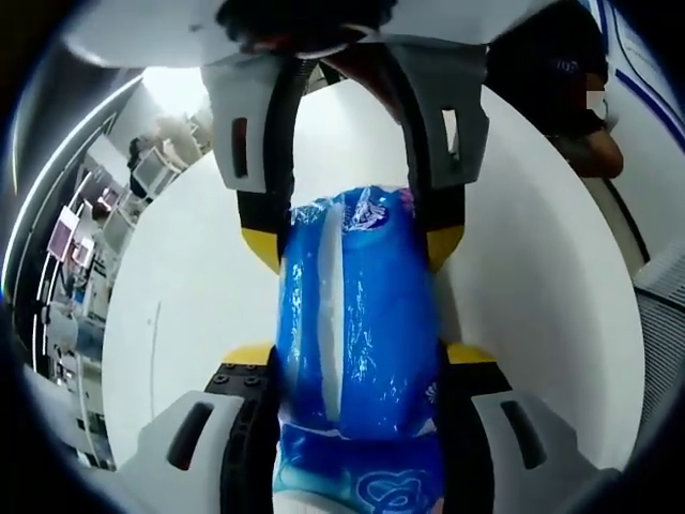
sensor-to-spot at pixel 243,209 distance (inches) = 3.8
range the spot at pixel 440,352 to the spot at pixel 365,213 (inches) = 2.9
farther of the spot at pixel 162,274 and the spot at pixel 440,352 = spot at pixel 162,274
3D distance between the spot at pixel 201,218 and the spot at pixel 475,322 (inches) = 15.1
shallower of the spot at pixel 365,213 and the spot at pixel 381,81 = spot at pixel 381,81
depth of the spot at pixel 201,218 (inches) = 12.1
d(the spot at pixel 162,274, the spot at pixel 381,81) (inches) = 16.6
the spot at pixel 475,322 camera distance (inches) = 4.7
